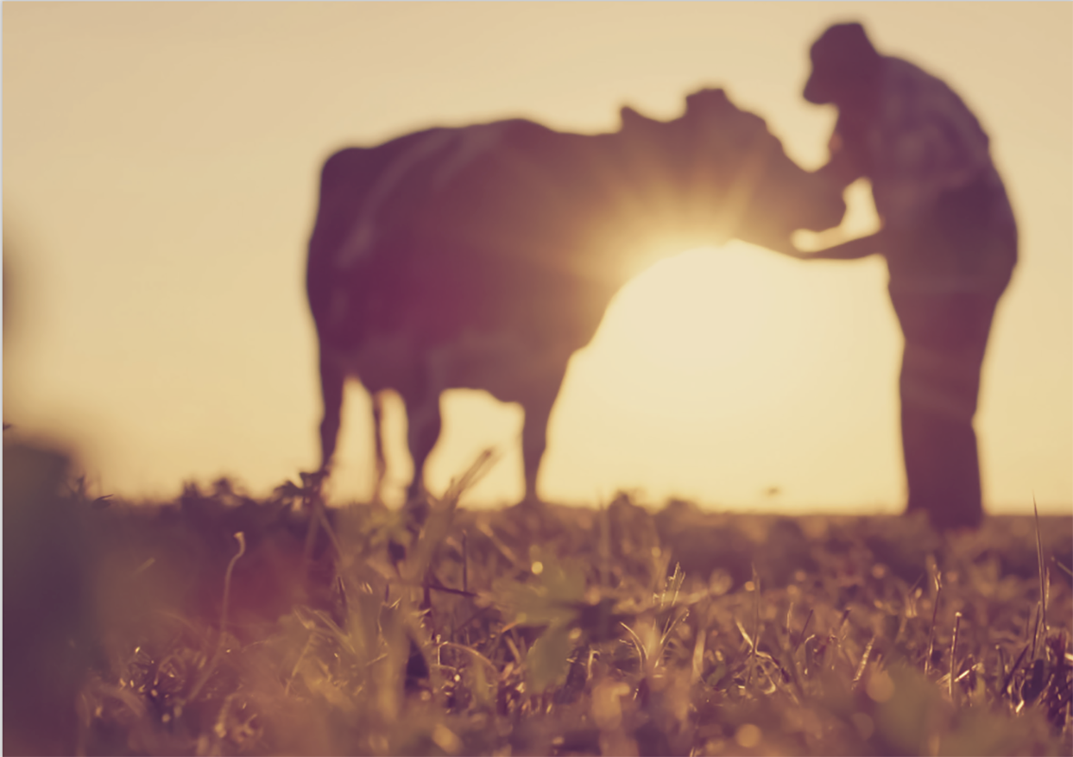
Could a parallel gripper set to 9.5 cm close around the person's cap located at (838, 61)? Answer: nope
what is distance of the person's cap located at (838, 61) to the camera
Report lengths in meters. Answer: approximately 4.719 m
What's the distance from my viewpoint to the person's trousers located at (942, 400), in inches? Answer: approximately 183.8 in
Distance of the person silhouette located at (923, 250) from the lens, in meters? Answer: approximately 4.797 m
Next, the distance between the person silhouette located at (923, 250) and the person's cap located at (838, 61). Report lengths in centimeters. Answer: approximately 68.7 cm
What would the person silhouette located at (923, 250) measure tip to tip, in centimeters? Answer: approximately 170.7 cm
